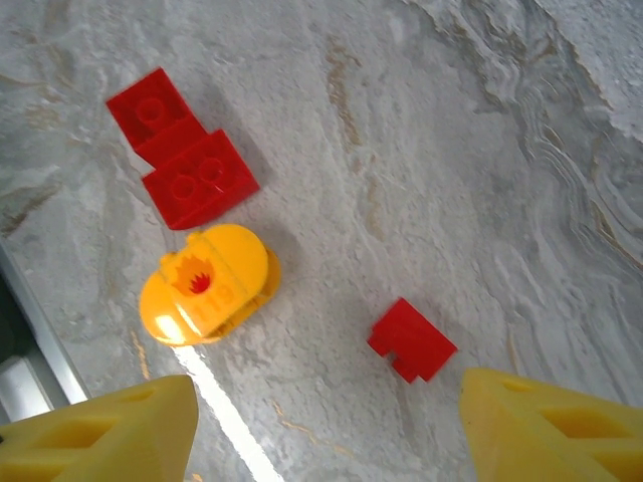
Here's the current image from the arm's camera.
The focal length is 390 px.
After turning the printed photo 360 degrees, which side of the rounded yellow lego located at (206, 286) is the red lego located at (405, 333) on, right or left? right
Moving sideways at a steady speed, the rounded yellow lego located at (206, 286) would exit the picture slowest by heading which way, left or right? right
